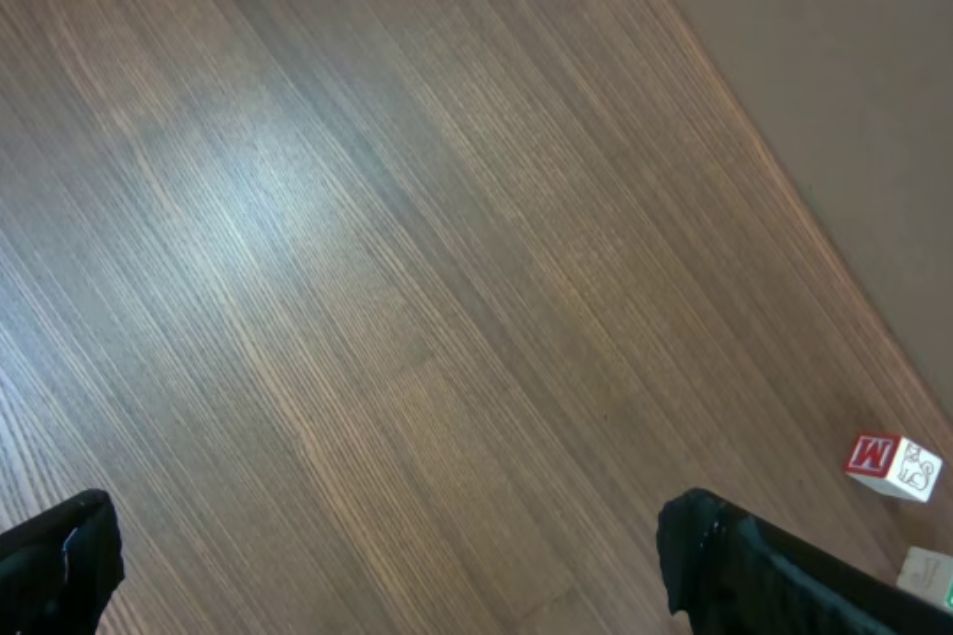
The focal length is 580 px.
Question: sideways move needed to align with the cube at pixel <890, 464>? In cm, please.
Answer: right 30.0

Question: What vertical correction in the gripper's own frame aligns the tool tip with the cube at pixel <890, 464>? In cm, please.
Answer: down 16.1

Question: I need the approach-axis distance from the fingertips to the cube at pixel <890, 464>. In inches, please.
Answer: 8.0

